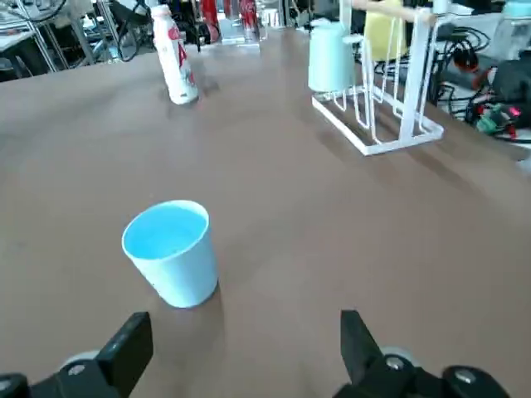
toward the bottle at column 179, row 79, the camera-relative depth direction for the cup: farther
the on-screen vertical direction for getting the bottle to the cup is down
